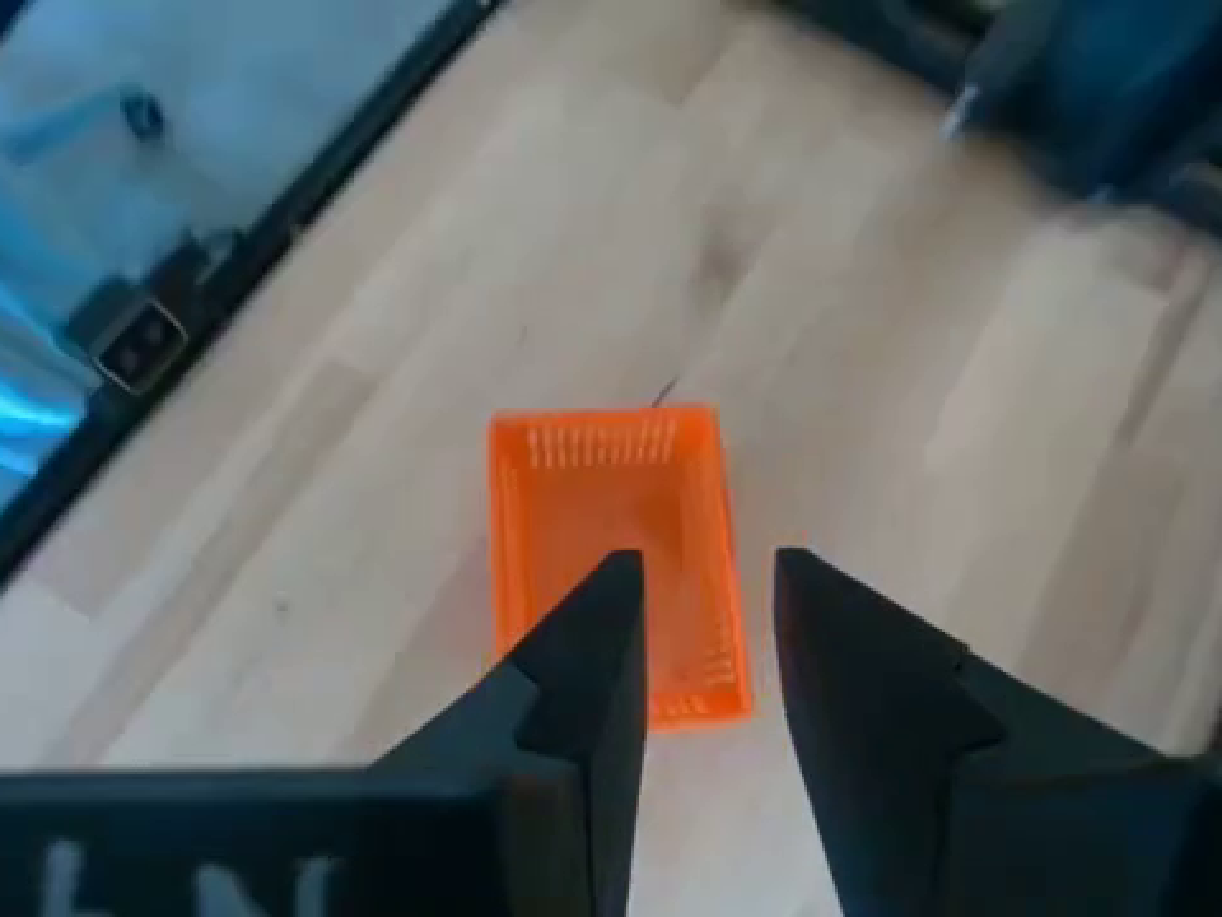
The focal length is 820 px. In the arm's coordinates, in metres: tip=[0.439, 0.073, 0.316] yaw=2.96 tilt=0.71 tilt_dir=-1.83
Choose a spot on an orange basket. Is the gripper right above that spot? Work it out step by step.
Orange basket: pixel (607, 475)
Spot straight below the gripper: (612, 709)
Gap right in the picture ≈ -0.005 m
Gap up in the picture ≈ 0.122 m
Picture right, in the arm's axes = (cos(yaw), sin(yaw)) = (cos(2.96), sin(2.96)) = (-0.984, 0.181)
Picture up, in the arm's axes = (-sin(yaw), cos(yaw)) = (-0.181, -0.984)
Move = gap right * picture right + gap up * picture up = -0.005 * (-0.984, 0.181) + 0.122 * (-0.181, -0.984) = (-0.017, -0.121) m
Goal = tip + move = (0.439, 0.073) + (-0.017, -0.121) = (0.422, -0.048) m
Length of the move = sqrt((-0.017)^2 + (-0.121)^2) = 0.122 m
Lined up (within 0.02 m)? 0.122 >= 0.02, so no
